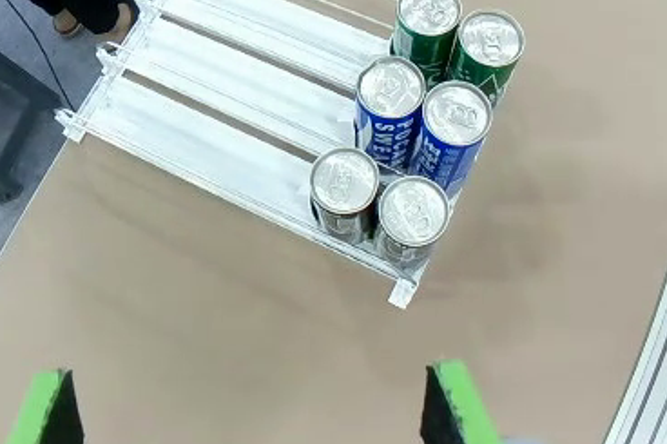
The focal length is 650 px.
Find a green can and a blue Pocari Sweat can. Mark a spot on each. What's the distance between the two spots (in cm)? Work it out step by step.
Green can: pixel (490, 44), depth ≈ 47.2 cm
Blue Pocari Sweat can: pixel (388, 89), depth ≈ 47.3 cm
Gap across the image ≈ 9.0 cm
Depth gap = 47.3 - 47.2 = 0.1 cm
Straight-line distance = √(gap across the image² + depth gap²) = √(9.0² + 0.1²) = 9.0 cm
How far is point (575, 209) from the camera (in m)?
0.56
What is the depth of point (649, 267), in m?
0.53
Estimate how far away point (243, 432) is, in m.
0.55
